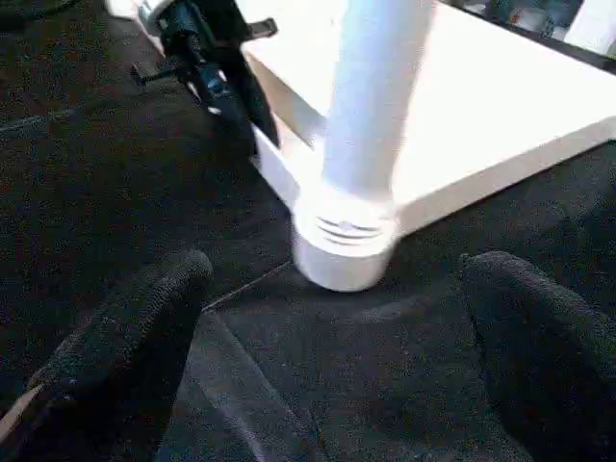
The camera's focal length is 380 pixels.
What's the z-distance of pixel (602, 328) from the camera? Answer: approximately 6.5 centimetres
I want to know how far pixel (532, 384) is from the camera. Answer: approximately 7.5 centimetres
Report the depth value at pixel (190, 19). Answer: approximately 25.1 centimetres
